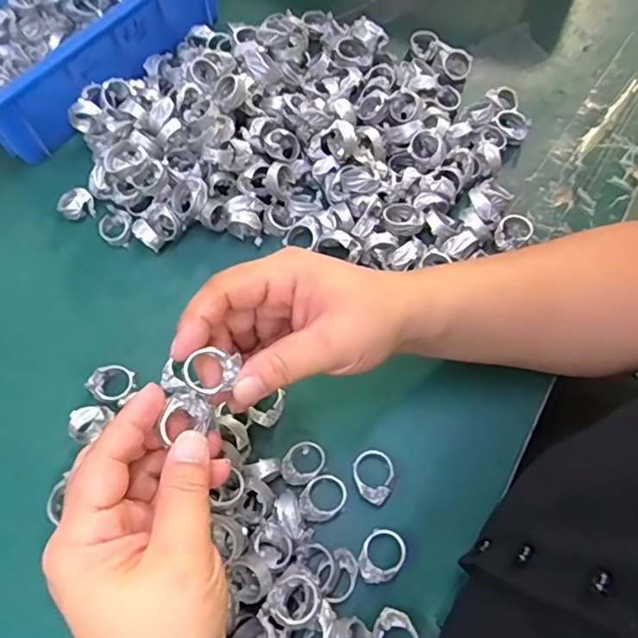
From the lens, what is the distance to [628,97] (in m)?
0.461

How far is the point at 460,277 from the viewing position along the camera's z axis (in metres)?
0.304

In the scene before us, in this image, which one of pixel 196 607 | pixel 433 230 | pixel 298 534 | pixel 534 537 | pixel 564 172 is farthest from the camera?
pixel 564 172

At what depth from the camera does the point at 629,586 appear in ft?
0.675

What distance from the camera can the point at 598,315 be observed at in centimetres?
31.4

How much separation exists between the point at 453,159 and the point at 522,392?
0.180m

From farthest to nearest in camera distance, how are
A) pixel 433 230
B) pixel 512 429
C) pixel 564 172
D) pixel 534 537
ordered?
1. pixel 564 172
2. pixel 433 230
3. pixel 512 429
4. pixel 534 537

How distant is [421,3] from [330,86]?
0.161 m

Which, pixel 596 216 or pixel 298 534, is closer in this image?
pixel 298 534

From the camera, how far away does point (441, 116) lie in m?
0.425

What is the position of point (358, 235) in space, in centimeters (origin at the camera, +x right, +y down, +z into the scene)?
(2.8, -5.9, 39.1)

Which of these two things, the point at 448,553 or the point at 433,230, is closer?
the point at 448,553

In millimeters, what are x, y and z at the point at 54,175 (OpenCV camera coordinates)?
(-209, -114, 434)

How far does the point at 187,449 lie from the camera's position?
0.783ft

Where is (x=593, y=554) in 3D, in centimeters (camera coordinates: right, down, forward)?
(11.2, 9.6, 22.3)

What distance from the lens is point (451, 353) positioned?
1.051 feet

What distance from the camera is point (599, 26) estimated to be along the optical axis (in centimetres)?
49.5

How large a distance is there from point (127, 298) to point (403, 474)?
0.228 meters

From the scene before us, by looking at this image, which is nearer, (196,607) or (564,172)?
(196,607)

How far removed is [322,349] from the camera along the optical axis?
0.263 metres

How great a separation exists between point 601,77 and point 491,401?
31.7 centimetres

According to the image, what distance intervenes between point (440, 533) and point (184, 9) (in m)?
0.452

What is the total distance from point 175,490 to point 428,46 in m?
0.419
